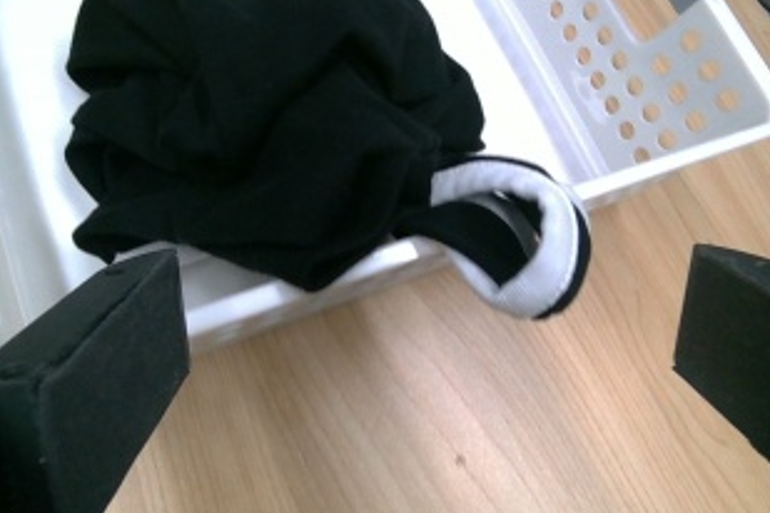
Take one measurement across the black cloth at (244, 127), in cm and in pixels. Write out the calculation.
Actual span ≈ 15.1 cm
Edge pixels: (67, 156), (475, 90)
Span in the image = √((475 - 67)² + (156 - 90)²) = 413 px
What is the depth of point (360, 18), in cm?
16.9
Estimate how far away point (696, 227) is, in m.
0.288
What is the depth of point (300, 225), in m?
0.126
